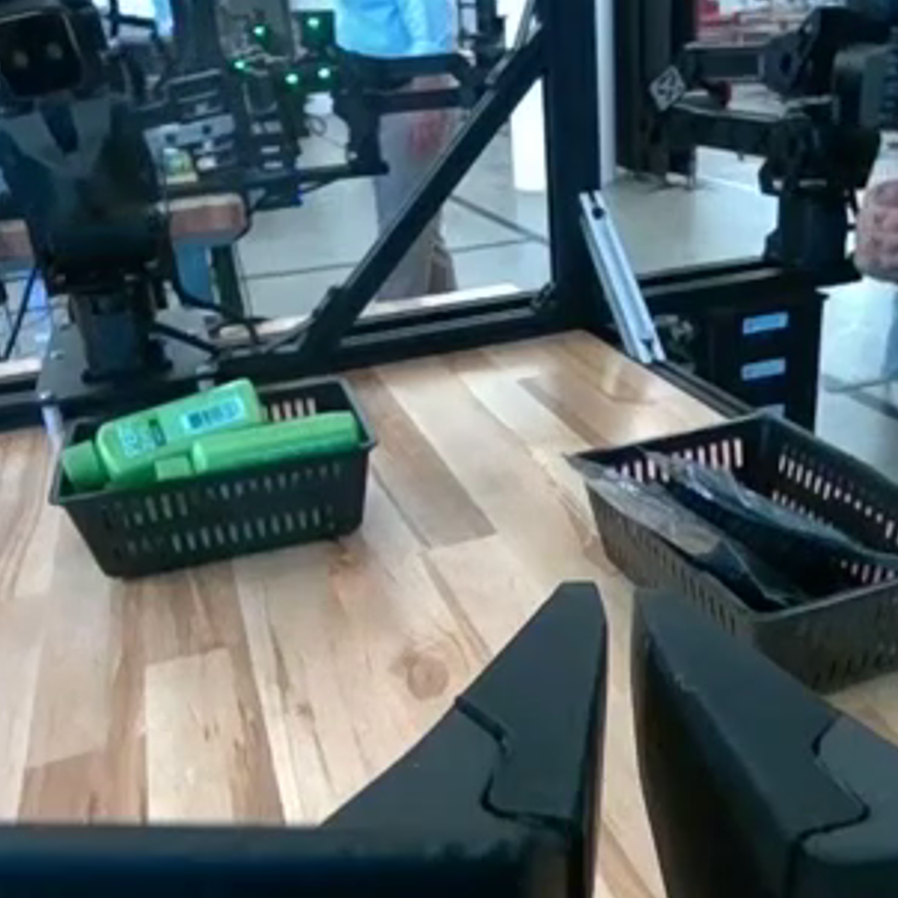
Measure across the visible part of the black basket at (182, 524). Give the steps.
Actual size ≈ 14.9 cm
Edge pixels: (63, 510), (372, 448)
Size in pixels = √((372 − 63)² + (510 − 448)²) = 315 px
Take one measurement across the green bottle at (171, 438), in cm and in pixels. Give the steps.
Actual size ≈ 9.9 cm
Edge pixels: (67, 473), (262, 409)
Size in pixels = √((262 − 67)² + (473 − 409)²) = 205 px
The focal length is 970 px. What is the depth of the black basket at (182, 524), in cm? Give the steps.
Depth = focal length × actual size / size in pixels = 970 × 14.9 / 315 = 45.9 cm
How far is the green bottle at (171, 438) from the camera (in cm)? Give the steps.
Depth = focal length × actual size / size in pixels = 970 × 9.9 / 205 = 46.8 cm
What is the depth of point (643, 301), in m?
0.752
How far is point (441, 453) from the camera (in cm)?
60.8
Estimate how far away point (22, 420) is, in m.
0.702
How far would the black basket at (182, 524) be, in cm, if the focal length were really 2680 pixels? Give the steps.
Depth = focal length × actual size / size in pixels = 2680 × 14.9 / 315 = 126.8 cm
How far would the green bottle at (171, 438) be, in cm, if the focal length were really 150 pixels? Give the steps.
Depth = focal length × actual size / size in pixels = 150 × 9.9 / 205 = 7.2 cm
